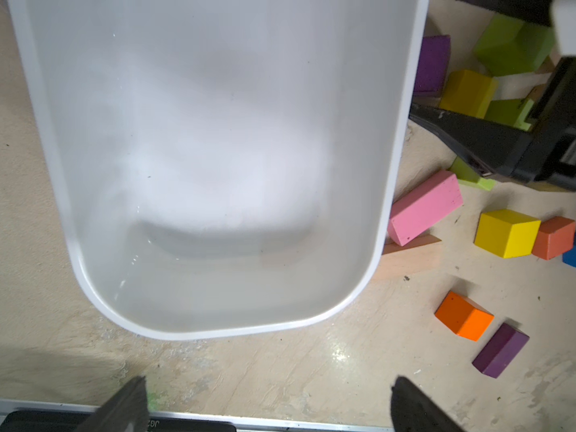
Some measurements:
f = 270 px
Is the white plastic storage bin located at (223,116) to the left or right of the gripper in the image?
left
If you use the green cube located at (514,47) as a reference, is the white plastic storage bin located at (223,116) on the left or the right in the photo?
left
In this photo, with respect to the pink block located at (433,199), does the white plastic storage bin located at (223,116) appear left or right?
left
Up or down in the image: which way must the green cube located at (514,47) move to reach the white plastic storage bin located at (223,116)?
down
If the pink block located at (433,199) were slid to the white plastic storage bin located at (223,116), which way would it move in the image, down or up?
up
